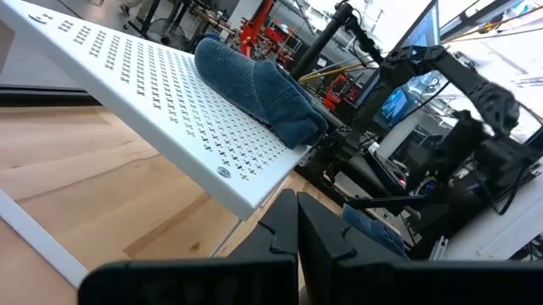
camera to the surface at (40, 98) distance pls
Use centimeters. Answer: 35 cm.
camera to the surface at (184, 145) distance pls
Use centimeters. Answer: 17 cm.
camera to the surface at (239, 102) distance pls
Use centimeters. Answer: 32 cm.
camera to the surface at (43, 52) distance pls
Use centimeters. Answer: 18 cm.
